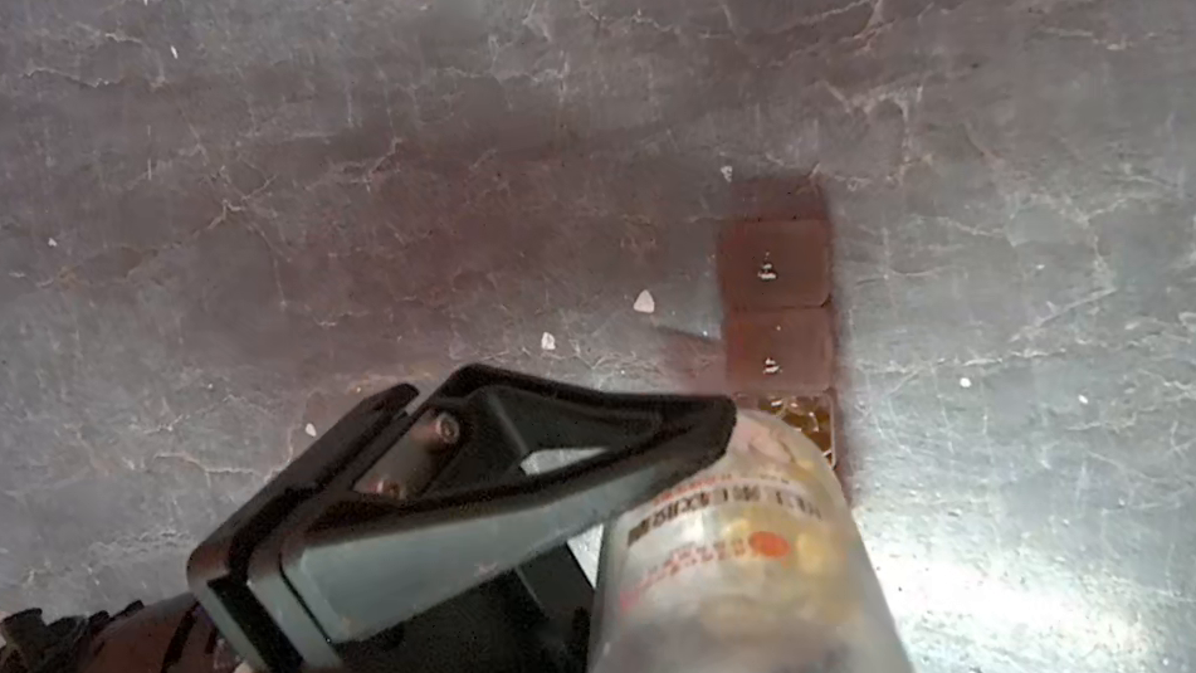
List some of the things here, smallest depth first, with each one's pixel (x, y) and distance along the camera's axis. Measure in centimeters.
1. brown rectangular block: [780, 263]; 29.8 cm
2. brown rectangular block: [813, 414]; 30.9 cm

